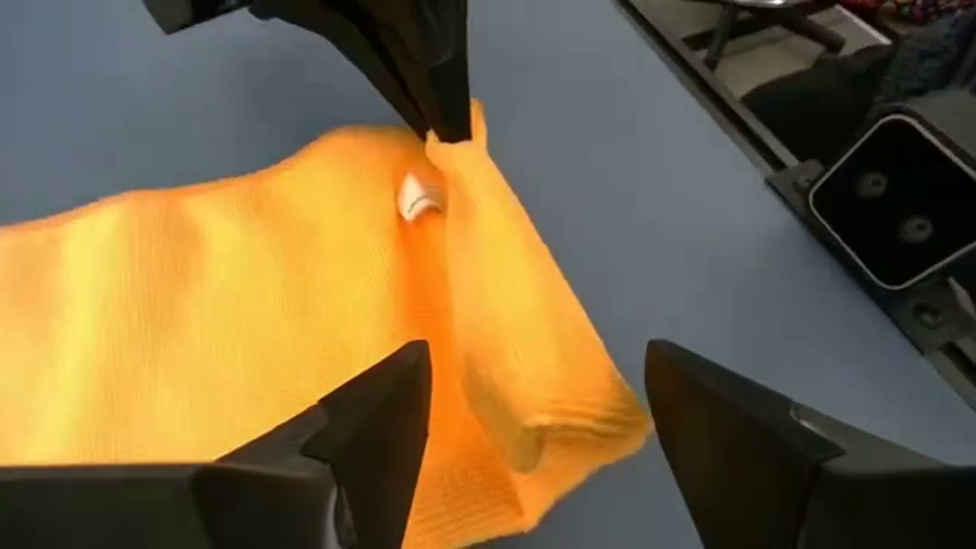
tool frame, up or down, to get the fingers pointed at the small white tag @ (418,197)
up
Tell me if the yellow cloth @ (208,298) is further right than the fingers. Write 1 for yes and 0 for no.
0
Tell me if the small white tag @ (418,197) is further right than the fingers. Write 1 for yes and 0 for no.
0
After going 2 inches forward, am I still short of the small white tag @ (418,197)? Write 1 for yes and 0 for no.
1
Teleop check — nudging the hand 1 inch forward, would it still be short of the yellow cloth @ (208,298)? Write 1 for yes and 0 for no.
1
